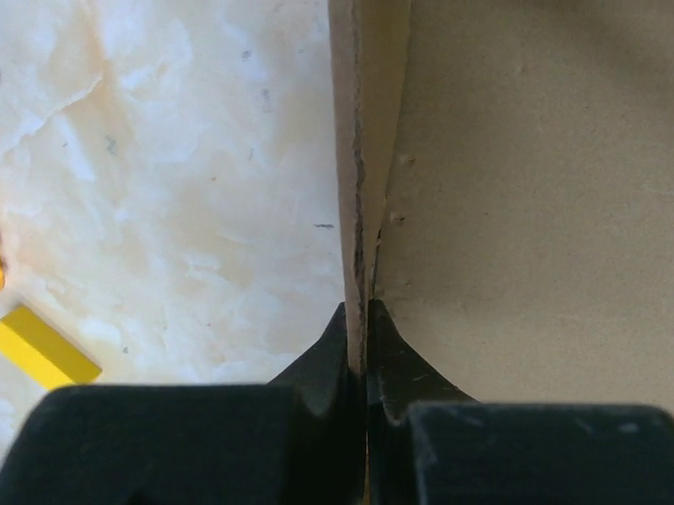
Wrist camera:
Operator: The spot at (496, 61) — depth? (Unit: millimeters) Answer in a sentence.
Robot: The spot at (496, 61) appears at a camera distance of 111 millimeters.
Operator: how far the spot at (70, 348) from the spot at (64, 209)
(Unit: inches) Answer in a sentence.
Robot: The vector from the spot at (70, 348) to the spot at (64, 209) has a length of 3.1 inches.
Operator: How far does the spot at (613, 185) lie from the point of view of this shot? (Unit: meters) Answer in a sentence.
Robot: Measured from the camera, the spot at (613, 185) is 0.114 meters away.
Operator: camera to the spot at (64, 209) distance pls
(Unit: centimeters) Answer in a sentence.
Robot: From the viewpoint of this photo, the spot at (64, 209) is 18.9 centimeters away.
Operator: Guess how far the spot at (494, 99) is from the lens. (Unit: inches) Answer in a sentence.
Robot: Along the camera's viewing axis, the spot at (494, 99) is 4.5 inches out.
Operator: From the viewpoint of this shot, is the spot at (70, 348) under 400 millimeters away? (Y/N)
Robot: Y
